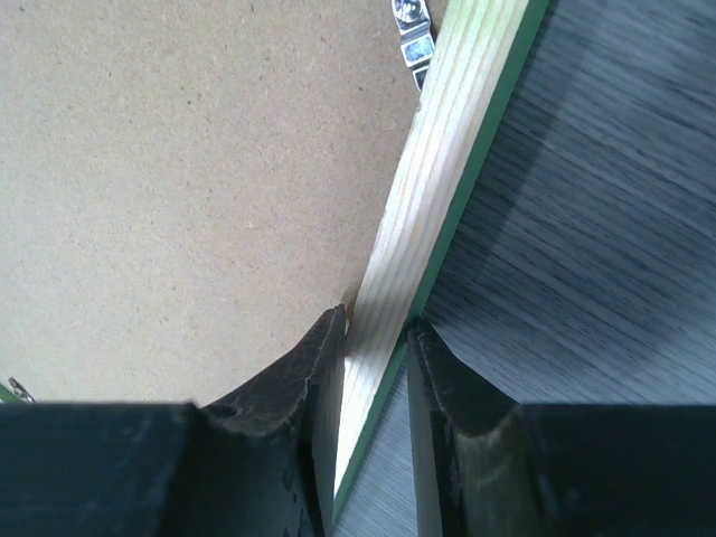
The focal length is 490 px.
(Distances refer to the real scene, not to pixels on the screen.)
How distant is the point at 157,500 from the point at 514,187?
10.8 centimetres

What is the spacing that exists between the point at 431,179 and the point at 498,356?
0.061 meters

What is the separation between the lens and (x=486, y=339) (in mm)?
146

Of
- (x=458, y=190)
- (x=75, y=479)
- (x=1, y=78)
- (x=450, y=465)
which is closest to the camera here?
(x=75, y=479)

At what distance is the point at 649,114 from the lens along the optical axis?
0.328 ft

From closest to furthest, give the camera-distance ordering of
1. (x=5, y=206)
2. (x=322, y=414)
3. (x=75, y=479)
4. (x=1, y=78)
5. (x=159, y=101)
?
(x=75, y=479)
(x=322, y=414)
(x=159, y=101)
(x=1, y=78)
(x=5, y=206)

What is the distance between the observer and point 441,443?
6.8 centimetres

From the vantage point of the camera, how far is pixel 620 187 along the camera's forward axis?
0.109m

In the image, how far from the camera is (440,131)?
0.371ft

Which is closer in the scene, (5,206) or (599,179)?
(599,179)

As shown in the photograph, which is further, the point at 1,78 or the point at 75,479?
the point at 1,78

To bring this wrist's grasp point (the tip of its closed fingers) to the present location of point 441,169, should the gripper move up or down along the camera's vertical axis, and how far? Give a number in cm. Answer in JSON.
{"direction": "up", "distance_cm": 4.1}

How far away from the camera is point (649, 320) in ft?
0.391

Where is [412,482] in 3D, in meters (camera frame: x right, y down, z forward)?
(0.022, 0.084, 0.188)

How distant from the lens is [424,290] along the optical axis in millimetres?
139

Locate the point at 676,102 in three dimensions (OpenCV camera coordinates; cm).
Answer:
(6.7, -3.5, 9.7)

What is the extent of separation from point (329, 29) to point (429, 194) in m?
0.046

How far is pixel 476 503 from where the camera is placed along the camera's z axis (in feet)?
0.177

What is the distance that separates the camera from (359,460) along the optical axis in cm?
19.1

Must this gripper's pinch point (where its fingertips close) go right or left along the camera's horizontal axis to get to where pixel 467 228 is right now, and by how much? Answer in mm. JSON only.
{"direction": "right", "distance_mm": 24}

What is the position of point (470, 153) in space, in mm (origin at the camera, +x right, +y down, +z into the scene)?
(27, -27, 114)

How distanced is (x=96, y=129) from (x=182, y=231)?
4.6 cm

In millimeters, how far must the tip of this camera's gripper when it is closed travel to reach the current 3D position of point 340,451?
58

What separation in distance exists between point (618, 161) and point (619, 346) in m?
0.050

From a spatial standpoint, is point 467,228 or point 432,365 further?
point 467,228

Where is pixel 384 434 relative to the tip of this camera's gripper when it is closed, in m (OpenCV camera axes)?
(0.004, 0.046, 0.034)

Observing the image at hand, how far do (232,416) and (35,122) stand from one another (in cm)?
17.2
